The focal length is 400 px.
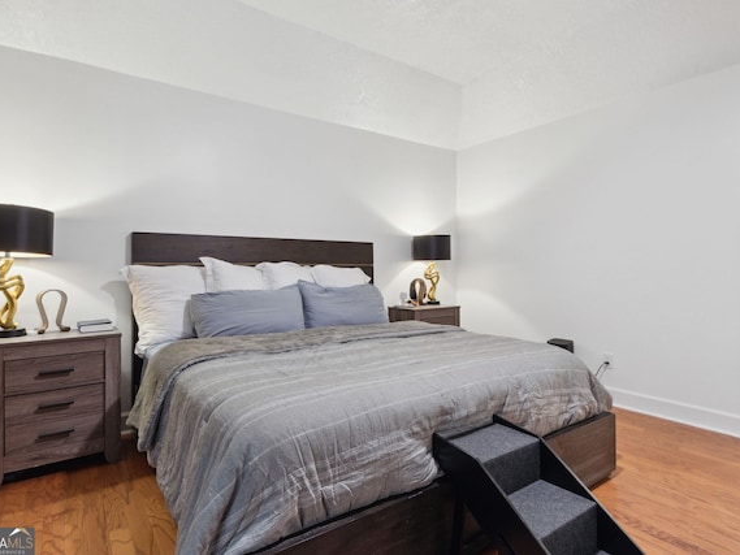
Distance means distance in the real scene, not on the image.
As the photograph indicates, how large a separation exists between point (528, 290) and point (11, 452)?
149 inches

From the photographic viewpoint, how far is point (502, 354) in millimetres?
1854

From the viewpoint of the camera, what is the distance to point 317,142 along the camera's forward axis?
11.3 feet

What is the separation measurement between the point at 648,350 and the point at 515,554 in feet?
8.06

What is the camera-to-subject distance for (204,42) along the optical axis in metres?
2.74

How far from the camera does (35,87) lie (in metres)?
2.36

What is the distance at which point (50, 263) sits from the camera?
2400 mm

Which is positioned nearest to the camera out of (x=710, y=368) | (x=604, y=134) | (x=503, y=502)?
(x=503, y=502)

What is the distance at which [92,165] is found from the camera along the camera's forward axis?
252 cm

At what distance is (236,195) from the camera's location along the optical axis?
305 centimetres

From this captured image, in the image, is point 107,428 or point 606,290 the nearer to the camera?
point 107,428

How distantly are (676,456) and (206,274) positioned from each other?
303 cm

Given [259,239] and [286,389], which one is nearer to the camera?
[286,389]

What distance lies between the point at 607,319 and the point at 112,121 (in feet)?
12.6

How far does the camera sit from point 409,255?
4.08 metres

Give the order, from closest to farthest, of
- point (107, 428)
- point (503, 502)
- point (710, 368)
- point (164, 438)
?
point (503, 502) → point (164, 438) → point (107, 428) → point (710, 368)

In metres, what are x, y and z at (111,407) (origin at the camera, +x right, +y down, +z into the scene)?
(-1.41, 0.71, 2.18)

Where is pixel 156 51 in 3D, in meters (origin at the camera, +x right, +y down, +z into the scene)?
(-1.41, -1.49, 2.65)

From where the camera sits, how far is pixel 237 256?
3.00 m

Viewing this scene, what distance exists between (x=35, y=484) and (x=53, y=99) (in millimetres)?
2153

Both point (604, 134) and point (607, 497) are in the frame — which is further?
point (604, 134)

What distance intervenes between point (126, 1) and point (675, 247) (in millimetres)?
3925

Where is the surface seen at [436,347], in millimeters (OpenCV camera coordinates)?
(330, 350, 2004)
